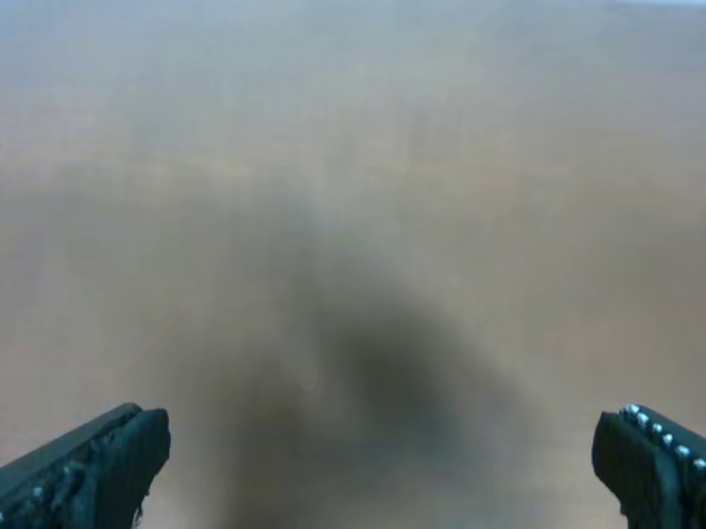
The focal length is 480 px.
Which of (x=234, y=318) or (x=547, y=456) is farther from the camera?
(x=234, y=318)

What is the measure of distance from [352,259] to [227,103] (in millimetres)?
188

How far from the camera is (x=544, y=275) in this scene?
0.294 metres

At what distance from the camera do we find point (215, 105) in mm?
392

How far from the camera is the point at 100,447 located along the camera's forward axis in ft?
0.261

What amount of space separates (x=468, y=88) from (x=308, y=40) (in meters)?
0.160

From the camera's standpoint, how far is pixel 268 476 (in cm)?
22.3

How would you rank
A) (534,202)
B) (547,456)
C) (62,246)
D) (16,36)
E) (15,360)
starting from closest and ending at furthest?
1. (547,456)
2. (15,360)
3. (62,246)
4. (534,202)
5. (16,36)

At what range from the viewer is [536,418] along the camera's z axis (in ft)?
0.785

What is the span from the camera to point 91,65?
42.1cm

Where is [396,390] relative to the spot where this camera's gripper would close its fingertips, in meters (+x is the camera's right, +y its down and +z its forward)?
(0.017, 0.032, 0.153)

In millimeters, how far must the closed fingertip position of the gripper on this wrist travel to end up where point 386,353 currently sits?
167

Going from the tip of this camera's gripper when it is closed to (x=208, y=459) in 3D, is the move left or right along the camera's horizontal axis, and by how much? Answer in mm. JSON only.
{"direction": "left", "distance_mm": 73}

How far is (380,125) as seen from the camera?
380 mm

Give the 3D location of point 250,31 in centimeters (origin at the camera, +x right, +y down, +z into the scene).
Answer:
(-9.6, -22.2, 46.0)

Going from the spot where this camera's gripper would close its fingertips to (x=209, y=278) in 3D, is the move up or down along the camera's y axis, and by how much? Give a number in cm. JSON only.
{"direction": "up", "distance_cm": 2.5}

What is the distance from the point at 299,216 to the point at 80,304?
0.137 metres

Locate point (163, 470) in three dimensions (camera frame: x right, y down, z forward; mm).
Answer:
(-87, 95, 224)

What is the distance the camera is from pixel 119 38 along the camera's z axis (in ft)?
1.470

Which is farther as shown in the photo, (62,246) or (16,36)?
(16,36)

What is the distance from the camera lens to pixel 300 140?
0.368 meters

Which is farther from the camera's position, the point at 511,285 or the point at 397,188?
the point at 397,188

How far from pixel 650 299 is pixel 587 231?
60 mm

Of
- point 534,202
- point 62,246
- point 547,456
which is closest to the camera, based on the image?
point 547,456

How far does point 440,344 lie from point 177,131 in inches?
10.07

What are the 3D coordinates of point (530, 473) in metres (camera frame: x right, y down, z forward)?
(0.085, 0.101, 0.223)

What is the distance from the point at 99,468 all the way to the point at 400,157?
310 millimetres
